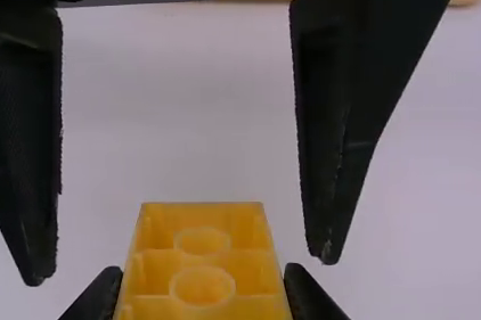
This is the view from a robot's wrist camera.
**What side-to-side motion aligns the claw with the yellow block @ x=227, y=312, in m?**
right 0.004

